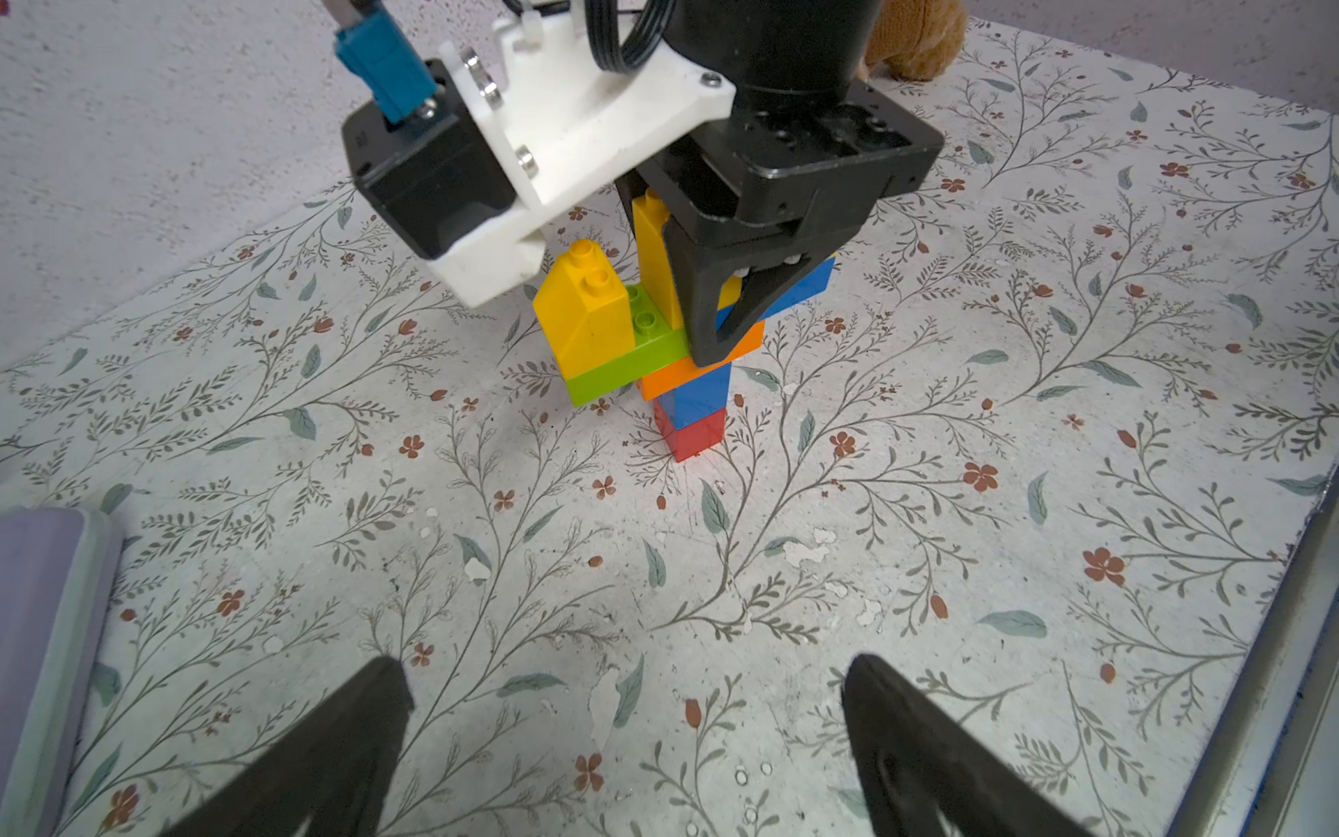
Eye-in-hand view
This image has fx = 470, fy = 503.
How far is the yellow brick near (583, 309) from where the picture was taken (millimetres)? Approximately 150 millimetres.
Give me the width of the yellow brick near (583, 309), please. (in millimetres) Approximately 33 millimetres.
